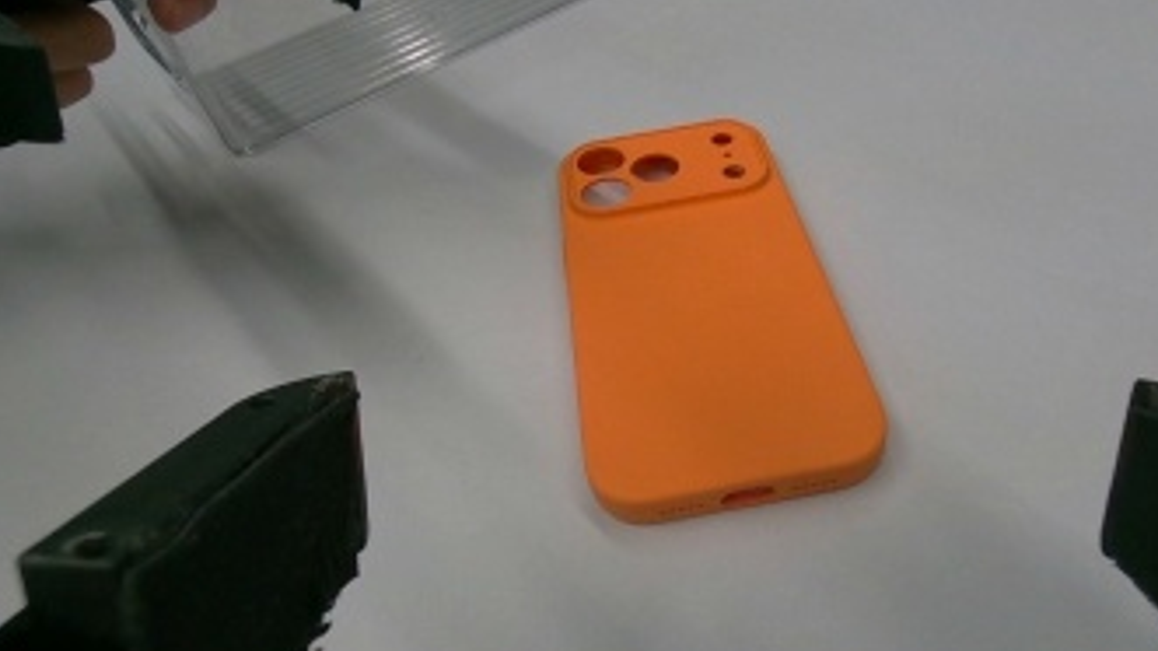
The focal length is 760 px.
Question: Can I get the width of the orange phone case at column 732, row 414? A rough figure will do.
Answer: 7 cm

